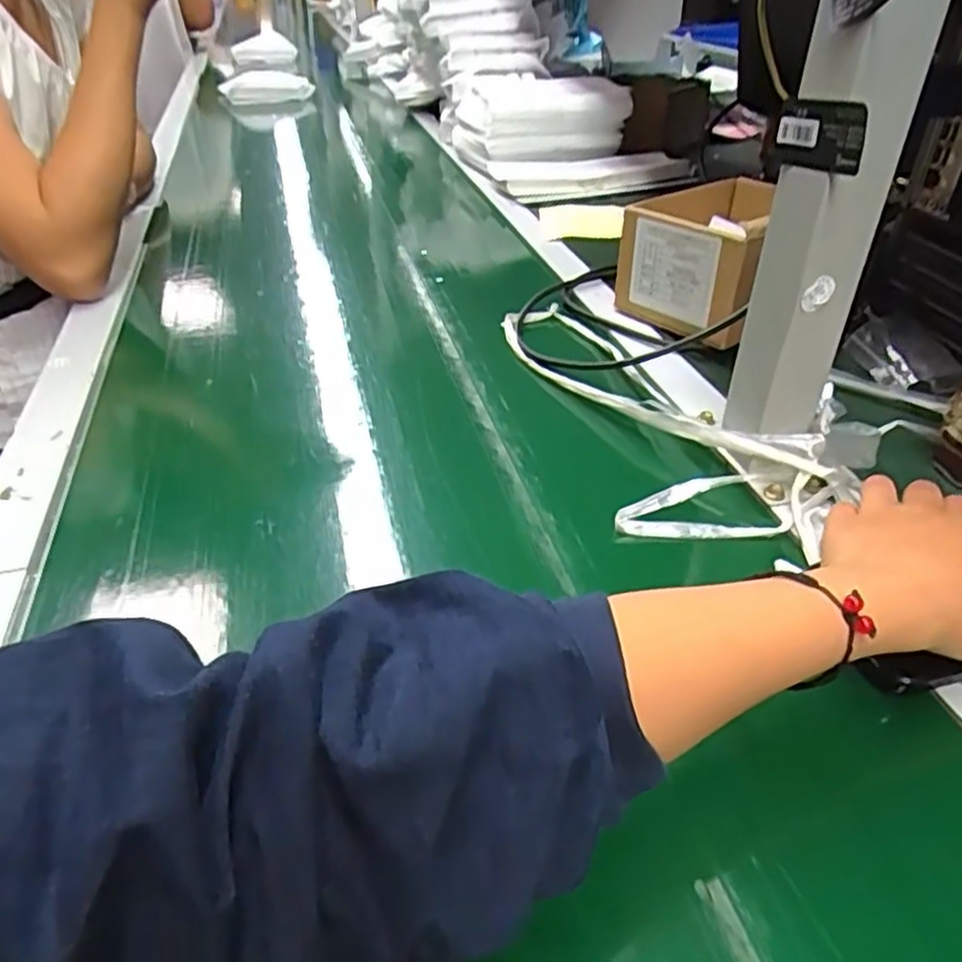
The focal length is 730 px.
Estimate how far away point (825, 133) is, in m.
0.335
